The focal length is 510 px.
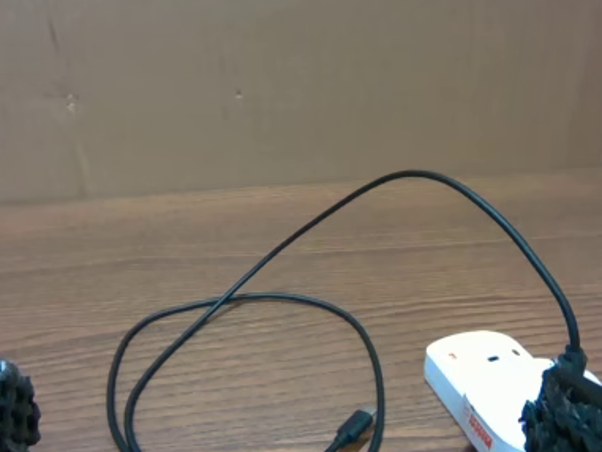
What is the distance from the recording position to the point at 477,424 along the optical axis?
282 mm

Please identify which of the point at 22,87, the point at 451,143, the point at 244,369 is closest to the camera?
the point at 244,369

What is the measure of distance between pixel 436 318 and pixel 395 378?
0.253 feet

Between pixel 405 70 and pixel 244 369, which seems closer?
pixel 244 369

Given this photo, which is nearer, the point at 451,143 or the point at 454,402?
the point at 454,402

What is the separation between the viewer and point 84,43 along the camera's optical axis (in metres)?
0.54

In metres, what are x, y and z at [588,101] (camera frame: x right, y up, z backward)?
(0.357, 0.154, -0.634)

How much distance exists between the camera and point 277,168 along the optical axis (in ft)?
2.07

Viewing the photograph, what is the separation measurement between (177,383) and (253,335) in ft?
0.22

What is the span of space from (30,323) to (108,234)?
0.472 ft

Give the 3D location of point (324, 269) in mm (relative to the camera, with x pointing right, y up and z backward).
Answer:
(21, -40, -476)

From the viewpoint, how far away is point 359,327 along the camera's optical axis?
0.40 metres

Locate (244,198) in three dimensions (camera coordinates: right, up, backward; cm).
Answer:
(-6.8, 3.3, -60.8)

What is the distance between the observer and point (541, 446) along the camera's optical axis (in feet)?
0.32

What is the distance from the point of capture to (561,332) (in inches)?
15.53

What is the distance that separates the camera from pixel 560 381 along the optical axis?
9.1cm

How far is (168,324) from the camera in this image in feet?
1.34

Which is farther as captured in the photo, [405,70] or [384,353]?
[405,70]

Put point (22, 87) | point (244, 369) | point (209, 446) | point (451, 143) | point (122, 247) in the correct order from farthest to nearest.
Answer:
point (451, 143) > point (22, 87) > point (122, 247) > point (244, 369) > point (209, 446)

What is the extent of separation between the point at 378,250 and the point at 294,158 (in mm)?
184

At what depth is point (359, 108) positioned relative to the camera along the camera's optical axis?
60.8 cm

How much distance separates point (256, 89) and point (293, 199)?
135 millimetres

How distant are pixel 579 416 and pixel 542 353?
0.32 meters
